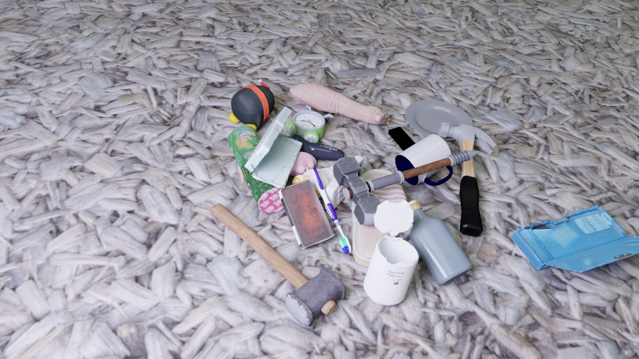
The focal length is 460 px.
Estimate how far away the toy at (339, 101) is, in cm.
119.1
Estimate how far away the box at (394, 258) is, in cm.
79.3
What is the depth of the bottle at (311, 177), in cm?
97.0
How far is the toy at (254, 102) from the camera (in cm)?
112.8
